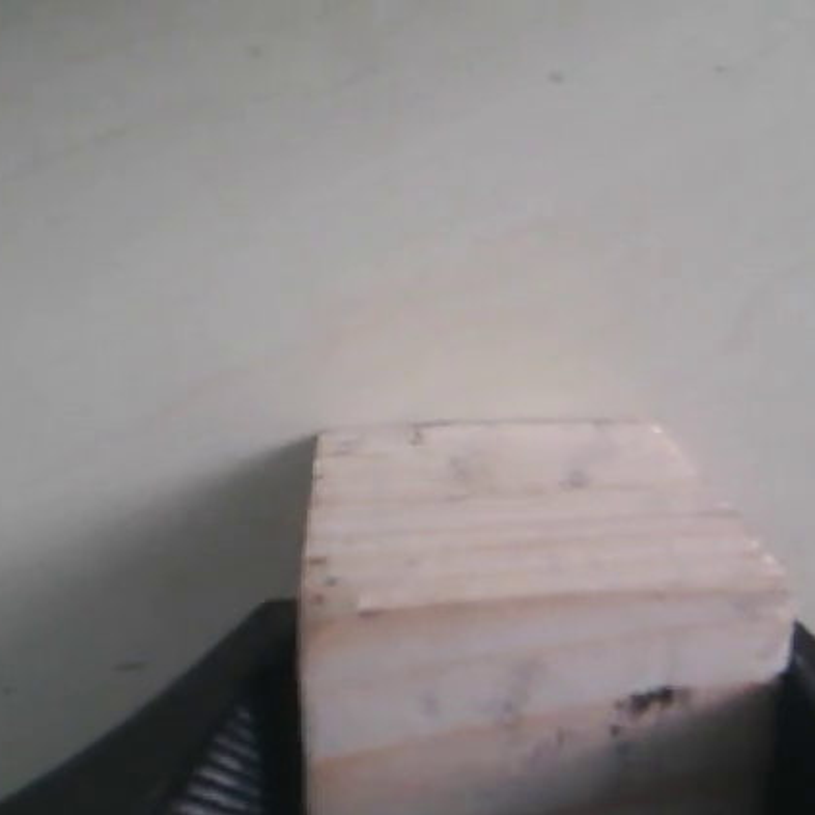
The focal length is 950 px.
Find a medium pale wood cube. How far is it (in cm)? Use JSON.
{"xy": [537, 640], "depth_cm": 9.3}
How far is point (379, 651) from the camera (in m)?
0.090
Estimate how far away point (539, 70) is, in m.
0.122
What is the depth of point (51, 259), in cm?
12.0
